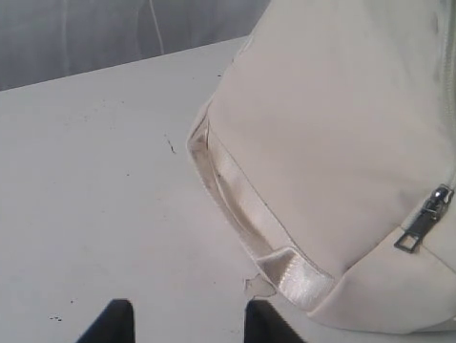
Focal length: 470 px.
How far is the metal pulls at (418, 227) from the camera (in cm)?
23.2
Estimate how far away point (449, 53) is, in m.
0.20
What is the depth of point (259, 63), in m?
0.35
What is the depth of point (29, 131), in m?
0.56
